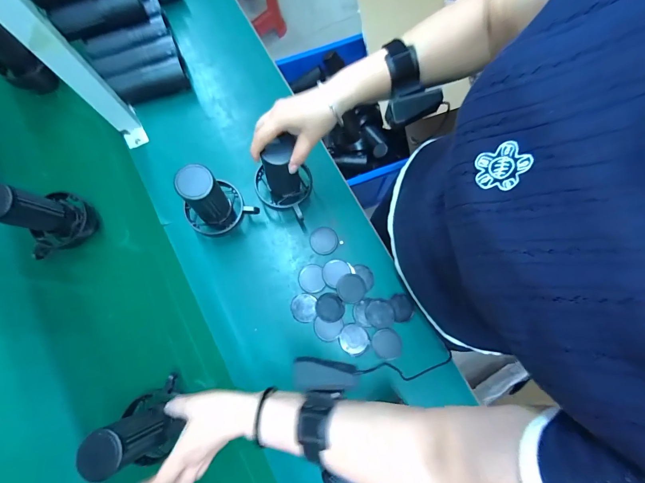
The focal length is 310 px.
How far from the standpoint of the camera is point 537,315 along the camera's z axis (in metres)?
0.188

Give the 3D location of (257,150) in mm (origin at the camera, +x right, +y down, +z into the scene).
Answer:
(-88, -123, 423)

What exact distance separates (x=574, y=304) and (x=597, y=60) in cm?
14.1

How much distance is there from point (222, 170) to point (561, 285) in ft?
1.893

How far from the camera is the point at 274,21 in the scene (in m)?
1.548

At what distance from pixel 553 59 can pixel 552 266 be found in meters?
0.133

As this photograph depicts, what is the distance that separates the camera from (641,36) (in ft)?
0.539

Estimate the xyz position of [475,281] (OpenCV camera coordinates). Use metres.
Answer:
(0.114, 0.030, 0.231)

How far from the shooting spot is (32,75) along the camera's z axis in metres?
0.621

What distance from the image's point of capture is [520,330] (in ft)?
0.654

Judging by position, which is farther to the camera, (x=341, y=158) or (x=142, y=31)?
(x=341, y=158)

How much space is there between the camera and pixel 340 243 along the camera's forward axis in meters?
0.581

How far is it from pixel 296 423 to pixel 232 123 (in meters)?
0.558

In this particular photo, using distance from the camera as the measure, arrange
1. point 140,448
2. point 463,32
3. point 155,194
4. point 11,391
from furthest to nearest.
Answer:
point 11,391 → point 155,194 → point 140,448 → point 463,32

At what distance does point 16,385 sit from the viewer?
0.752 metres

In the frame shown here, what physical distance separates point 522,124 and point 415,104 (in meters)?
0.195

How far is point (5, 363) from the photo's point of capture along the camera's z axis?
2.431 ft

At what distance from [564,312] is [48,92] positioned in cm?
94.2

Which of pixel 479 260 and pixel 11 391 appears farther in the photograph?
pixel 11 391

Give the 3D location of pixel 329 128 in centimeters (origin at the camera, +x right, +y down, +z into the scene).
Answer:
(0.9, -14.7, 40.4)

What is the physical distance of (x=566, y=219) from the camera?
18.4 cm

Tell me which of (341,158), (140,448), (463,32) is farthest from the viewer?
(341,158)

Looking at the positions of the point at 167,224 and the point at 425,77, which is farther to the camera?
the point at 167,224
